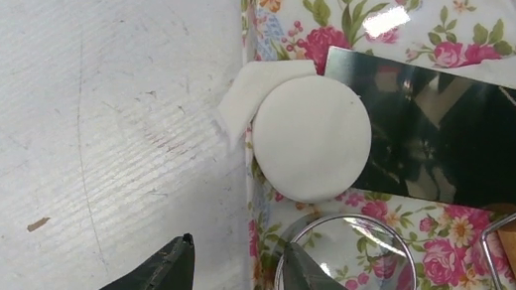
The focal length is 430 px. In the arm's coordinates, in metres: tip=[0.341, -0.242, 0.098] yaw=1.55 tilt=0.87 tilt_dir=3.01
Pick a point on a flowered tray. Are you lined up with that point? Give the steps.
Flowered tray: at (313, 0)
Going straight down, the gripper lands at: (221, 227)
Gap right in the picture ~ 0.048 m
Gap up in the picture ~ 0.123 m
Picture right, in the arm's axes = (cos(yaw), sin(yaw)) = (cos(1.55), sin(1.55)) = (0.021, 1.000)
Picture up, in the arm's axes = (-sin(yaw), cos(yaw)) = (-1.000, 0.021)
Move = gap right * picture right + gap up * picture up = 0.048 * (0.021, 1.000) + 0.123 * (-1.000, 0.021) = (-0.122, 0.051) m
New position = tip + move = (0.341, -0.242) + (-0.122, 0.051) = (0.219, -0.191) m
Length of the move = sqrt((-0.122)**2 + 0.051**2) = 0.132 m
Lined up (within 0.02 m)? 0.132 >= 0.02, so no
